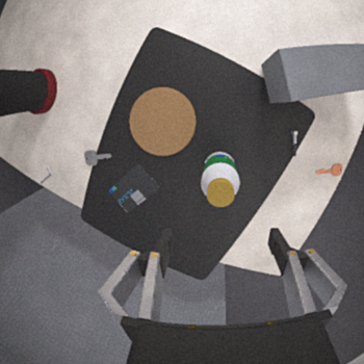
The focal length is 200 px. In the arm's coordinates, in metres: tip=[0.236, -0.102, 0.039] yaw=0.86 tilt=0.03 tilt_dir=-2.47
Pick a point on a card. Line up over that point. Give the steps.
Card: at (133, 188)
Where the gripper would land: (221, 205)
Error right in the picture ≈ -0.146 m
Error up in the picture ≈ -0.029 m (as if seen from straight overhead; perspective puts the point's pixel above the landing spot)
Picture right, in the arm's axes = (cos(yaw), sin(yaw)) = (cos(0.86), sin(0.86)) = (0.652, 0.758)
Picture up, in the arm's axes = (-sin(yaw), cos(yaw)) = (-0.758, 0.652)
Move = error right × picture right + error up × picture up = -0.146 × (0.652, 0.758) + (-0.029) × (-0.758, 0.652) = (-0.073, -0.130) m
New position = tip + move = (0.236, -0.102) + (-0.073, -0.130) = (0.163, -0.232) m
Length of the move = √((-0.073)² + (-0.130)²) = 0.149 m
Lined up to begin with (within 0.02 m)? 0.149 ≥ 0.02, so no
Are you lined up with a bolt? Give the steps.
Bolt: at (294, 141)
Where the gripper would land: (221, 205)
Error right in the picture ≈ 0.114 m
Error up in the picture ≈ 0.056 m
Picture right, in the arm's axes = (cos(yaw), sin(yaw)) = (cos(0.86), sin(0.86)) = (0.652, 0.758)
Picture up, in the arm's axes = (-sin(yaw), cos(yaw)) = (-0.758, 0.652)
Move = error right × picture right + error up × picture up = 0.114 × (0.652, 0.758) + 0.056 × (-0.758, 0.652) = (0.032, 0.123) m
New position = tip + move = (0.236, -0.102) + (0.032, 0.123) = (0.268, 0.021) m
Length of the move = √(0.032² + 0.123²) = 0.127 m
Lined up (within 0.02 m)? 0.127 ≥ 0.02, so no
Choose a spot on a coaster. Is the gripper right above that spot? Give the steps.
Coaster: at (162, 121)
Where the gripper would land: (221, 205)
Error right in the picture ≈ -0.087 m
Error up in the picture ≈ 0.083 m
Picture right, in the arm's axes = (cos(yaw), sin(yaw)) = (cos(0.86), sin(0.86)) = (0.652, 0.758)
Picture up, in the arm's axes = (-sin(yaw), cos(yaw)) = (-0.758, 0.652)
Move = error right × picture right + error up × picture up = -0.087 × (0.652, 0.758) + 0.083 × (-0.758, 0.652) = (-0.120, -0.012) m
New position = tip + move = (0.236, -0.102) + (-0.120, -0.012) = (0.116, -0.114) m
Length of the move = √((-0.120)² + (-0.012)²) = 0.121 m
Lined up (within 0.02 m)? 0.121 ≥ 0.02, so no
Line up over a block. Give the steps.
Block: at (319, 71)
Where the gripper would land: (221, 205)
Error right in the picture ≈ 0.108 m
Error up in the picture ≈ 0.151 m
Picture right, in the arm's axes = (cos(yaw), sin(yaw)) = (cos(0.86), sin(0.86)) = (0.652, 0.758)
Picture up, in the arm's axes = (-sin(yaw), cos(yaw)) = (-0.758, 0.652)
Move = error right × picture right + error up × picture up = 0.108 × (0.652, 0.758) + 0.151 × (-0.758, 0.652) = (-0.044, 0.180) m
New position = tip + move = (0.236, -0.102) + (-0.044, 0.180) = (0.192, 0.078) m
Length of the move = √((-0.044)² + 0.180²) = 0.185 m
Lined up to begin with (within 0.02 m)? 0.185 ≥ 0.02, so no
